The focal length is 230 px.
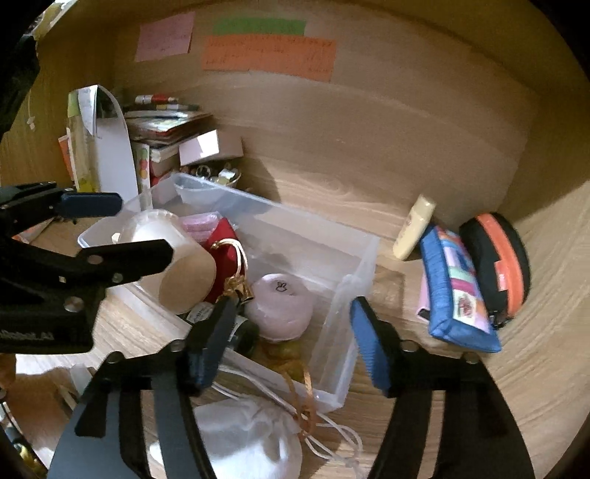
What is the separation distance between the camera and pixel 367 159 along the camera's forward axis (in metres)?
0.293

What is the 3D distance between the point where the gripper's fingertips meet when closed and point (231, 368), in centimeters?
5.7

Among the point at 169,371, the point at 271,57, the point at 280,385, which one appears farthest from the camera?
the point at 271,57

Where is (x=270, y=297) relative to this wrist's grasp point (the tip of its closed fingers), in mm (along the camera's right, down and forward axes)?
(-17, 5, 50)

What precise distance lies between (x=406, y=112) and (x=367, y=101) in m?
0.054

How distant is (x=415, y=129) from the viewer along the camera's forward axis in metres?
0.244

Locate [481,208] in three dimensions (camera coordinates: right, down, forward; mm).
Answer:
(301, -58, 264)

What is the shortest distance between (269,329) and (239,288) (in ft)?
0.133

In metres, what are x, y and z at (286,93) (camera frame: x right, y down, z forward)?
(-0.006, -0.211, 0.265)

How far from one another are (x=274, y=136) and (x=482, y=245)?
1.051ft

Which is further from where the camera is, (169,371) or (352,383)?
(352,383)

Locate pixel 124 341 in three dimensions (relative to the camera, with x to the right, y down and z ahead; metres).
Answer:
(-0.157, 0.091, 0.159)

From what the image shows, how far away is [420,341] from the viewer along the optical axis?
214 millimetres

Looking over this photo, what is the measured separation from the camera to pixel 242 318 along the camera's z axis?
160 mm

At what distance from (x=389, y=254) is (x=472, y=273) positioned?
0.133 meters

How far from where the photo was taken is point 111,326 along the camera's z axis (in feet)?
0.539

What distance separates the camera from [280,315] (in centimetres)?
17.4

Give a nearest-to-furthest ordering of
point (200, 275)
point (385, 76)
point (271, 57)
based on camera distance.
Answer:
point (200, 275)
point (385, 76)
point (271, 57)

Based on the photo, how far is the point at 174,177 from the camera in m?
0.253

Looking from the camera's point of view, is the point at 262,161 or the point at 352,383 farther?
the point at 262,161

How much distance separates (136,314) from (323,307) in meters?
0.196

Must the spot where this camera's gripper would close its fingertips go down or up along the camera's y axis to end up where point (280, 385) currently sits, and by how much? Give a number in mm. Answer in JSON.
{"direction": "down", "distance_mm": 38}

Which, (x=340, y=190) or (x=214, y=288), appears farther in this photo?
(x=340, y=190)

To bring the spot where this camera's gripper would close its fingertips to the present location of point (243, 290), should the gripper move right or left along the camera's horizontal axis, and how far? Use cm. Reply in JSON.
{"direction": "left", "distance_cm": 3.9}

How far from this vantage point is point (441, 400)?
0.156m

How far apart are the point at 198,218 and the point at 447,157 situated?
0.336 meters

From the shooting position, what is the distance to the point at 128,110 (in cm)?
27.1
